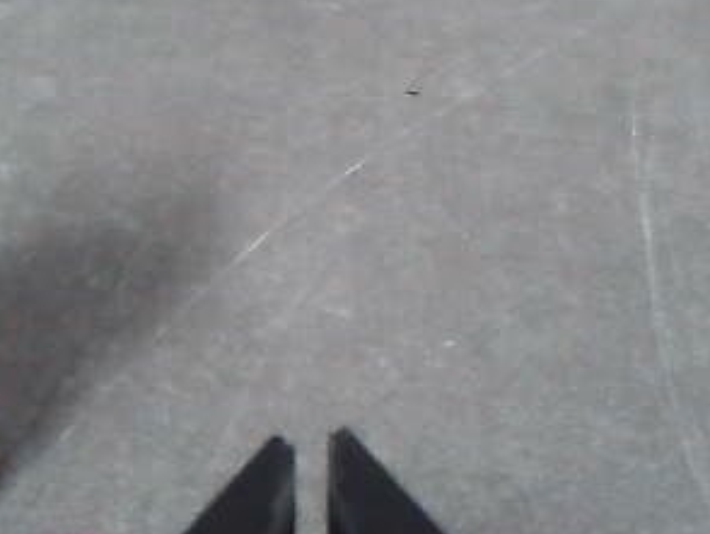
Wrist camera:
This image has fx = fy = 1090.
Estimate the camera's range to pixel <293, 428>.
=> 28.7cm, roughly.
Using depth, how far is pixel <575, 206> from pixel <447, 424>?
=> Close to 12.7cm.
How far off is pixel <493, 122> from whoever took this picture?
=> Its depth is about 43.4cm.
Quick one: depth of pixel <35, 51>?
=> That's 42.7cm.
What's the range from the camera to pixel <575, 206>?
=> Approximately 39.2cm.
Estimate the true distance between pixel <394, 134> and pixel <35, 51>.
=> The distance is about 14.8cm.
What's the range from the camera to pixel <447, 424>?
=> 29.6cm, roughly.
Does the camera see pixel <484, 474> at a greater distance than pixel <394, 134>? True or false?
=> false
